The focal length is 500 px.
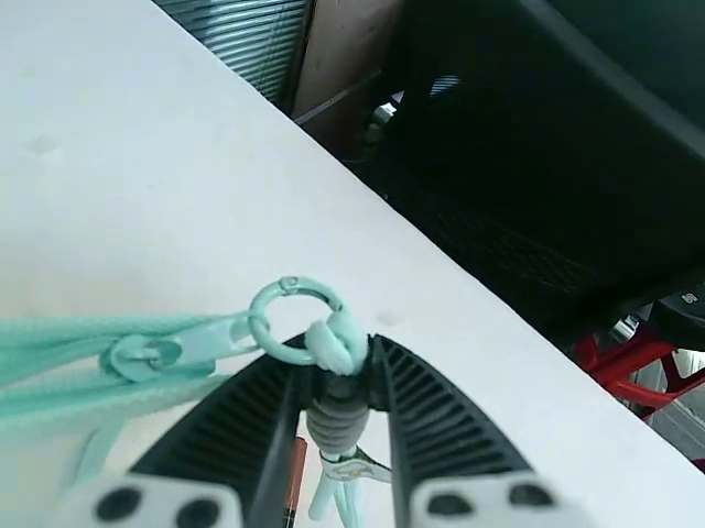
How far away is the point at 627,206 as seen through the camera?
0.512 m

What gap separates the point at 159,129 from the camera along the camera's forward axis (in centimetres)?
41.1

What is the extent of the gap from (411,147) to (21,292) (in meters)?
0.488

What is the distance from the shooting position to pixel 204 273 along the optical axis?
33.9 centimetres

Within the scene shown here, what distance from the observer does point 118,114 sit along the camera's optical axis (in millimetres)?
405

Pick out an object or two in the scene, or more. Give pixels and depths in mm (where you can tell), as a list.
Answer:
- ring (288, 319)
- pull cord (334, 350)
- zip slider (142, 354): 113 mm

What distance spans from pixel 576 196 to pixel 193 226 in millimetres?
399

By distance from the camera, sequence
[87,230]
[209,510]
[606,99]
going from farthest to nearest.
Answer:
[606,99] → [87,230] → [209,510]

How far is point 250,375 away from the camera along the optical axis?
0.365 ft

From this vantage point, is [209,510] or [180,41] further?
[180,41]

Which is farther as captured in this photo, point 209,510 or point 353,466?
point 353,466

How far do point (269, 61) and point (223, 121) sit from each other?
860mm

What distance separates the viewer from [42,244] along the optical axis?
12.33 inches

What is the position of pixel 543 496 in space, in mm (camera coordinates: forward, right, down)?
(75, 27, 35)

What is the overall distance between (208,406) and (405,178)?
0.626 meters

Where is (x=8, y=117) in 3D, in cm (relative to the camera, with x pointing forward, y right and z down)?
(36.5, -26.2, -10.9)

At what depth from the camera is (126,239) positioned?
0.334 metres

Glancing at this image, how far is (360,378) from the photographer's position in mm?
127
